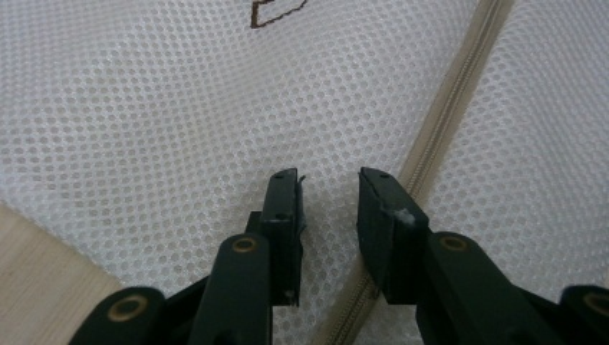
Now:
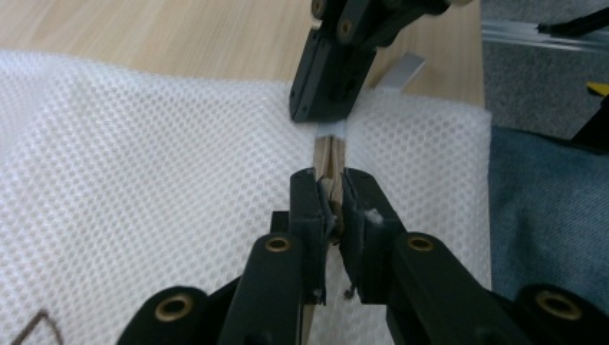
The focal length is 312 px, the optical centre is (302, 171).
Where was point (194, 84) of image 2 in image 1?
out of view
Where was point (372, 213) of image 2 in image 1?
on the gripper
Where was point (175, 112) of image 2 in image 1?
out of view
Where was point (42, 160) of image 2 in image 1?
out of view
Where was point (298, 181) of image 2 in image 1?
on the gripper
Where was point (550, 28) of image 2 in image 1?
out of view
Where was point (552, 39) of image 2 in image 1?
out of view
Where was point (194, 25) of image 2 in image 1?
out of view
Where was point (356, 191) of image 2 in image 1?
on the gripper
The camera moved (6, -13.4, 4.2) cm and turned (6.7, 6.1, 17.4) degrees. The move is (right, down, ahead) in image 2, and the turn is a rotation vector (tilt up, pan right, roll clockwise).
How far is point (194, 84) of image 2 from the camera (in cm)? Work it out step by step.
In image 1: out of view, so can't triangulate
Depth ≈ 16.1 cm
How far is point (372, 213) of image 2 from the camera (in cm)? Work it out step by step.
In image 1: it moves with the camera, so can't triangulate
Depth ≈ 7.5 cm
